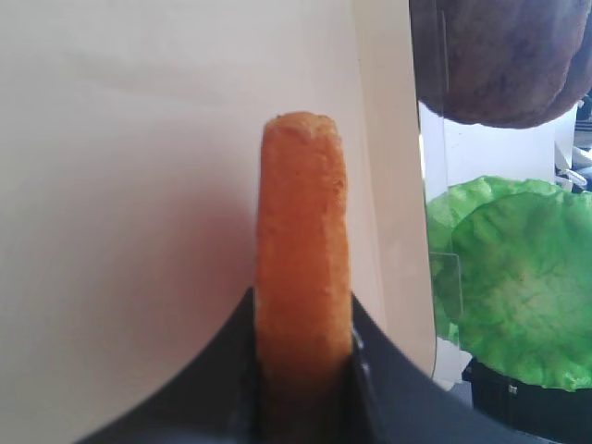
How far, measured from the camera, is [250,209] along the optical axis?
0.539ft

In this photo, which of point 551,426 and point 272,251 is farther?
point 551,426

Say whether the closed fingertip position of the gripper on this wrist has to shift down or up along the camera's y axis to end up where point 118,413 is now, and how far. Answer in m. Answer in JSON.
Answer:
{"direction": "down", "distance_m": 0.032}

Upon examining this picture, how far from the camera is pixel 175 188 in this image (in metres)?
0.140

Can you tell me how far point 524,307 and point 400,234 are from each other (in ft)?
0.296

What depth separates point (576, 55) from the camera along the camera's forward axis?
0.196m

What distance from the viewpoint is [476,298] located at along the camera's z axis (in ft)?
0.880

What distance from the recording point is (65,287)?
11.7cm

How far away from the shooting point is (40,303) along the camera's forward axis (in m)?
0.112

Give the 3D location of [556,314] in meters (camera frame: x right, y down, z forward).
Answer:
(0.142, 0.062, 0.250)

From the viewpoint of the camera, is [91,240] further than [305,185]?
Yes

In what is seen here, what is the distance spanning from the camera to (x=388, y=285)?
0.241m

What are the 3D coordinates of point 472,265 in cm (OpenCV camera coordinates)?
(10.2, 3.7, 26.5)

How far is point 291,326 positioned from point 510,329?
23.0 centimetres

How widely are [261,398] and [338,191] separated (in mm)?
40

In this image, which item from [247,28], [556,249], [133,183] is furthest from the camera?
[556,249]

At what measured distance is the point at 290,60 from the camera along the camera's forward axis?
176mm

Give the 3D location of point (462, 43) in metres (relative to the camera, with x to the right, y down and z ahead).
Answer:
(0.078, -0.074, 0.215)

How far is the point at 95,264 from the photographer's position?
12.2 centimetres

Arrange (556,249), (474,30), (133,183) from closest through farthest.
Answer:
(133,183), (474,30), (556,249)

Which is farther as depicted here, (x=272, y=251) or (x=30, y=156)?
(x=30, y=156)

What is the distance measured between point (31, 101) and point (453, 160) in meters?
0.279

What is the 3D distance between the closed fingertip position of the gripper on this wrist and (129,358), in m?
0.053

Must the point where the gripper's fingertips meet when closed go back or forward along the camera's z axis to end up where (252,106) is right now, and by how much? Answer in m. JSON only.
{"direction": "forward", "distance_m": 0.042}

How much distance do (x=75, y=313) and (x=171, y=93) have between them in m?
0.067

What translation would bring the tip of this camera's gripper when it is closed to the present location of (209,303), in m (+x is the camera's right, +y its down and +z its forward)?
(-0.030, 0.006, 0.031)
